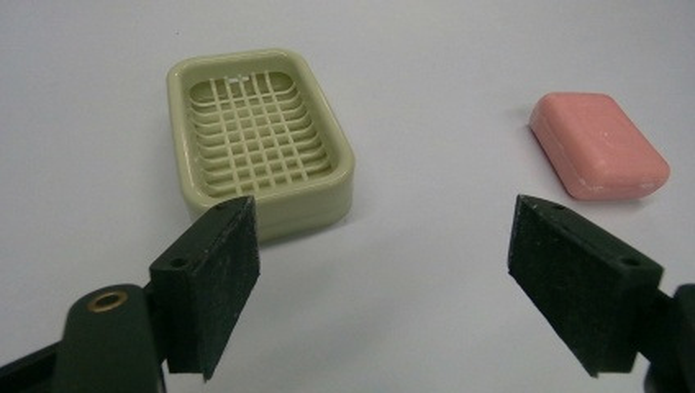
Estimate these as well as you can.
**camera distance: the spot at pixel x=102, y=38 less than the spot at pixel x=287, y=177? Answer yes or no.**
no

**how far away is the spot at pixel x=363, y=325 from the camera in this shot
Use cm.**
16 centimetres

**Camera-to-spot at pixel x=228, y=167 range, in cm?**
20 centimetres

